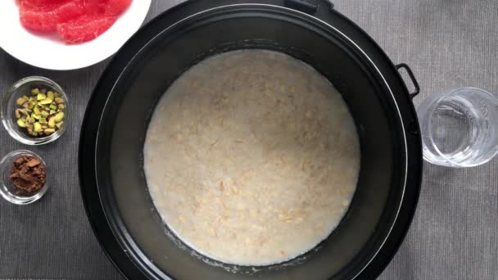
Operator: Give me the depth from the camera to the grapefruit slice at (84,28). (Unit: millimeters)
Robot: About 664 mm from the camera.
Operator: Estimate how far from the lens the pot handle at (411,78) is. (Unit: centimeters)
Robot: That's 60.9 cm.
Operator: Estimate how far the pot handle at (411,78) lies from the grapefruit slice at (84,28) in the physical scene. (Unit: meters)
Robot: Around 0.323 m.
